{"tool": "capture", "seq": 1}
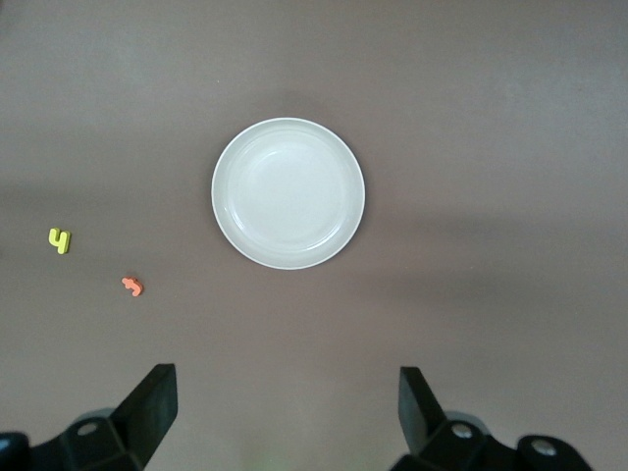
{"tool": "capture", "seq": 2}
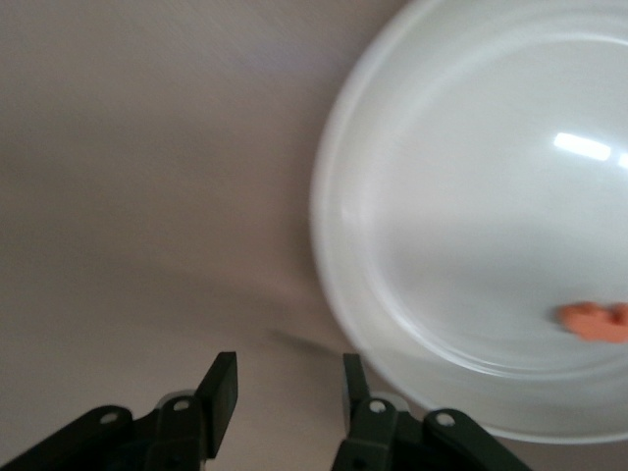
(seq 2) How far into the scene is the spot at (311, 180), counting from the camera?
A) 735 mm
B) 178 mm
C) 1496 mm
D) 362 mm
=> B
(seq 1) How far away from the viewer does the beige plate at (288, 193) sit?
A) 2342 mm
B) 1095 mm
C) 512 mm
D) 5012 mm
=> C
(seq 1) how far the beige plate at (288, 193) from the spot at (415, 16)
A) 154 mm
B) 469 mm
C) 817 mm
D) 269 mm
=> D
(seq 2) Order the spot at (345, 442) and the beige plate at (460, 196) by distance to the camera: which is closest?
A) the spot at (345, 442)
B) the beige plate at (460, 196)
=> A
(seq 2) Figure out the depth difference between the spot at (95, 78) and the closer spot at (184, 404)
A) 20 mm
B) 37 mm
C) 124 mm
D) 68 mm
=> D
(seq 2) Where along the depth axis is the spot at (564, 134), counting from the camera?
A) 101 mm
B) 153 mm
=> B
